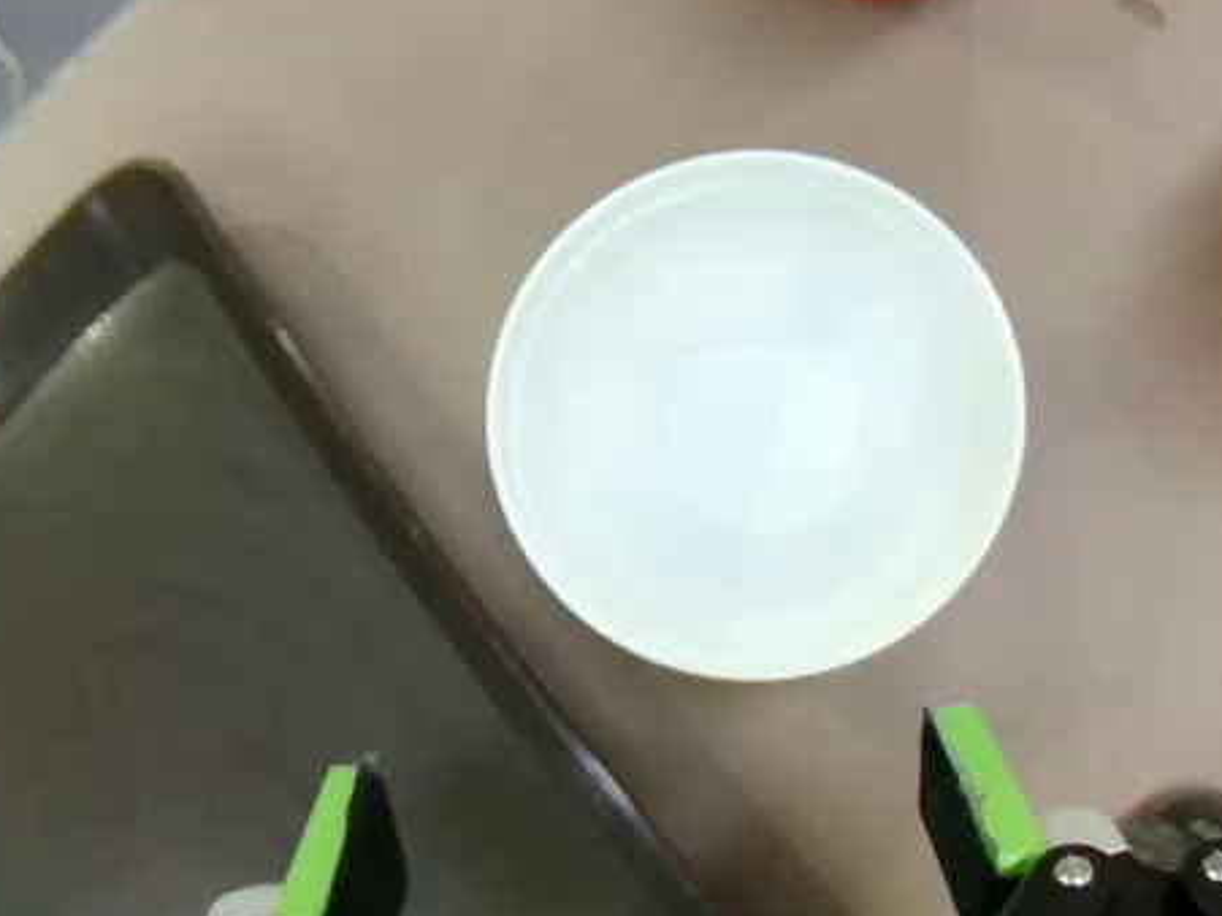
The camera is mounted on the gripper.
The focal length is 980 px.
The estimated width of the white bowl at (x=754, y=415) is 11 cm.
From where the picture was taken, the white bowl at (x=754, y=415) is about 21 cm away.
